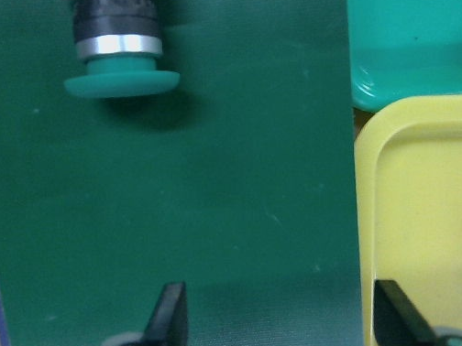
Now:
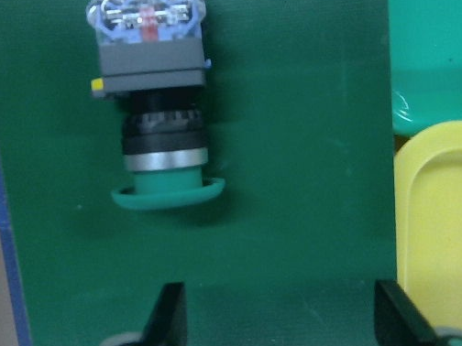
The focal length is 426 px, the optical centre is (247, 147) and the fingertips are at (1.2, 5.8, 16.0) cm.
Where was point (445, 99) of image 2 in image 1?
[411, 76]
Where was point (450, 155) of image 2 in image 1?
[415, 130]
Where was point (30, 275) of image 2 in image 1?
out of view
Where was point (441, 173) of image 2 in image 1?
[406, 149]
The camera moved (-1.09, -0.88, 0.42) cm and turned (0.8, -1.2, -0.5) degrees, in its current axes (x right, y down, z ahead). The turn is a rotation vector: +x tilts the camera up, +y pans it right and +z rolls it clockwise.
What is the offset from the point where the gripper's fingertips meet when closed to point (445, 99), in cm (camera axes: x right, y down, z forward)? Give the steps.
Same point in image 1: (411, 76)
Lens distortion: small
Without the rotation = (411, 76) rotated by (-0.8, 1.2, 0.5) degrees = (422, 83)
Parallax in x = 422 - 445 = -23 px
Pixels from centre = 422 - 247 = 175 px
Depth = (focal length * move right - pixels from centre * move ahead) / parallax = (426 * (-1.09) - 175 * 0.42) / (-23) = (-464.34 - 73.5) / (-23) = -537.84 / (-23) = 23.4 cm
Right of the camera = (x - centre x) * depth / focal length = (445 - 247) * 23.4 / 426 = 10.9 cm
Down from the camera = (y - centre y) * depth / focal length = (99 - 147) * 23.4 / 426 = -2.6 cm
From the fingertips = (right, down, depth) - fingertips = (10.9, -2.6, 23.4) - (1.2, 5.8, 16.0) = (9.7, -8.4, 7.4) cm
Between the fingers? no
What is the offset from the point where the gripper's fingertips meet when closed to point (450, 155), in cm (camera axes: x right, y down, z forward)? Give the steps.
Same point in image 1: (415, 130)
Lens distortion: small
Without the rotation = (415, 130) rotated by (-0.8, 1.2, 0.5) degrees = (425, 137)
Parallax in x = 425 - 450 = -25 px
Pixels from centre = 425 - 247 = 178 px
Depth = (focal length * move right - pixels from centre * move ahead) / parallax = (426 * (-1.09) - 178 * 0.42) / (-25) = (-464.34 - 74.76) / (-25) = -539.1 / (-25) = 21.6 cm
Right of the camera = (x - centre x) * depth / focal length = (450 - 247) * 21.6 / 426 = 10.3 cm
Down from the camera = (y - centre y) * depth / focal length = (155 - 147) * 21.6 / 426 = 0.4 cm
From the fingertips = (right, down, depth) - fingertips = (10.3, 0.4, 21.6) - (1.2, 5.8, 16.0) = (9.1, -5.4, 5.6) cm
Between the fingers? no
